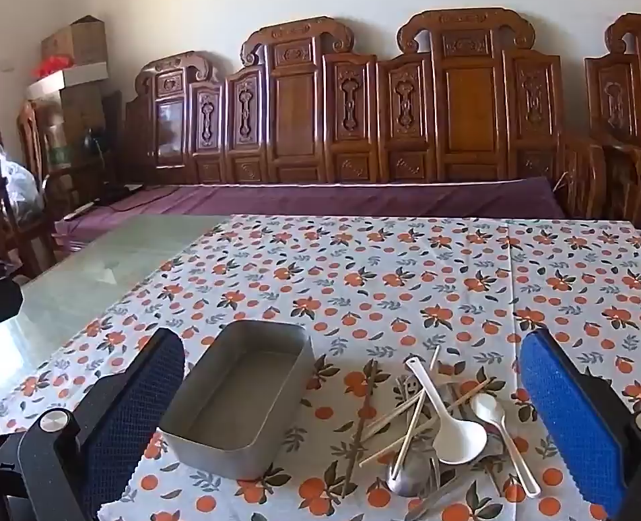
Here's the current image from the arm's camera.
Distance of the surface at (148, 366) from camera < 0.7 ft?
Yep.

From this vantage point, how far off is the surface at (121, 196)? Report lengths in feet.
The camera is 6 ft from the surface at (121, 196).

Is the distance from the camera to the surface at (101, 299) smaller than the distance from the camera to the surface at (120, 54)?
Yep.

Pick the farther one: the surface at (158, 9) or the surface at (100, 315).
The surface at (158, 9), I'd say.

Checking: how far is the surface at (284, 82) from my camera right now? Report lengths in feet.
Close to 5 ft.

